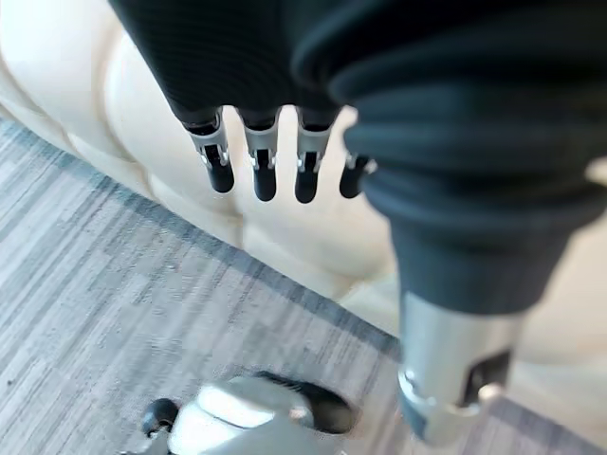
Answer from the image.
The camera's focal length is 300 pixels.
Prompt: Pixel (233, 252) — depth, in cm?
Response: 61.9

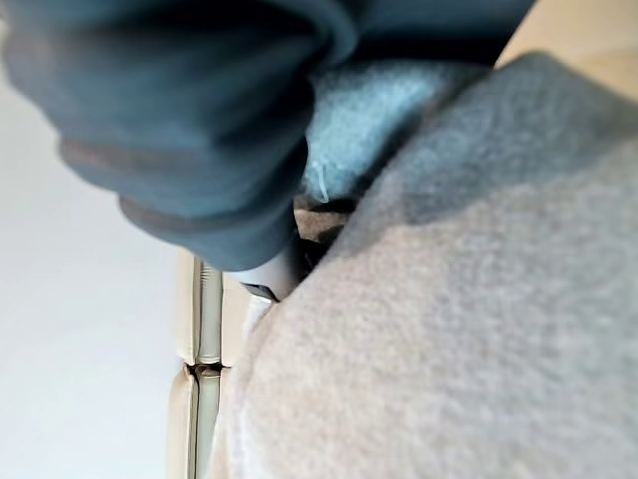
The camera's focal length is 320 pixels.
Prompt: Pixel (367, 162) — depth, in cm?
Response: 7.5

